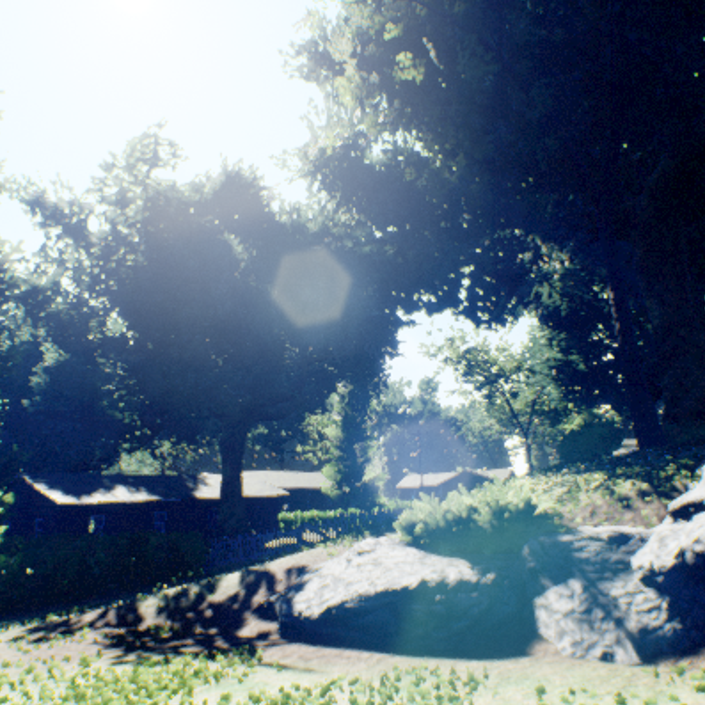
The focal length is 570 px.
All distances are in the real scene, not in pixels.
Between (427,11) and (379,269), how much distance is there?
11.4 meters

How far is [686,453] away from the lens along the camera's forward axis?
11.8m

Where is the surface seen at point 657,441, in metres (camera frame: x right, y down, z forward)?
(10.06, 2.94, 18.52)

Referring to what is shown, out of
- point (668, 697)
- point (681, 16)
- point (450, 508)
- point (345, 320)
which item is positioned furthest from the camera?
point (345, 320)

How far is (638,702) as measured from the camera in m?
5.59

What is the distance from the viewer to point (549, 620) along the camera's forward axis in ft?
25.4

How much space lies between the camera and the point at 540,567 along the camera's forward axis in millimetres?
8376

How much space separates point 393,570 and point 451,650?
163cm

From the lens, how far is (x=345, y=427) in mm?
73421

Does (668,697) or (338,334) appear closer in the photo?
(668,697)

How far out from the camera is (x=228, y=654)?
8149 mm

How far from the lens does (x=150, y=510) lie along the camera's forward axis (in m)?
42.5

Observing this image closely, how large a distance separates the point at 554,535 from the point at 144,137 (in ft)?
124

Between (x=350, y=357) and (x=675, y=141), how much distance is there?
86.0 feet

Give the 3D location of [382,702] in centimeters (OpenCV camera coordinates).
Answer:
(32, 367, 586)

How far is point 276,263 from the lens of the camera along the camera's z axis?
3705 centimetres

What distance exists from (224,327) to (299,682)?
105 ft

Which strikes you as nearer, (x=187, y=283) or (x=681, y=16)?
(x=681, y=16)

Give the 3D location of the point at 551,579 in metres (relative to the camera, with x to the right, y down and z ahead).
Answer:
(2.90, 3.32, 8.16)

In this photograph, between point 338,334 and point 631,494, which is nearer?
point 631,494

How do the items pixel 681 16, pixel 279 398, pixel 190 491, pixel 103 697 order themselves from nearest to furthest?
pixel 103 697 < pixel 681 16 < pixel 279 398 < pixel 190 491

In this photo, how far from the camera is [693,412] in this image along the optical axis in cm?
2158

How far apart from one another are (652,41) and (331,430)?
6076 centimetres
